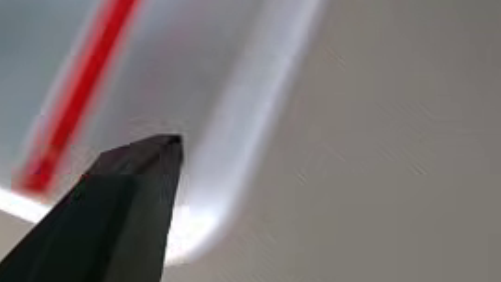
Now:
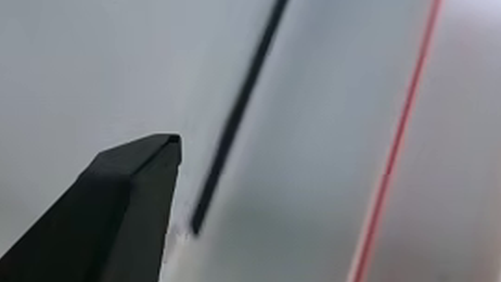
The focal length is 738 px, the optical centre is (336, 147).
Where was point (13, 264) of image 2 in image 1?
on the gripper
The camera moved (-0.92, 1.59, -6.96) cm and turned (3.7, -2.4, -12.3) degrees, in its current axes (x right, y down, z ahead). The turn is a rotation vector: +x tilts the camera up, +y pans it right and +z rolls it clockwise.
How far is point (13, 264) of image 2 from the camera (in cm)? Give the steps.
Same point in image 1: it moves with the camera, so can't triangulate
Depth by eye ≈ 8.3 cm
